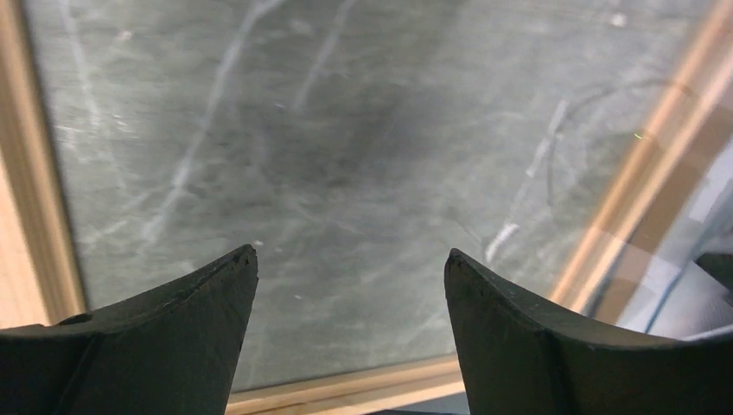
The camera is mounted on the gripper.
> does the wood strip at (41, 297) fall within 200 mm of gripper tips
Yes
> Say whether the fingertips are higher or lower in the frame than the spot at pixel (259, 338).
Higher
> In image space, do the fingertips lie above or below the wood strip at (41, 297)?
Above
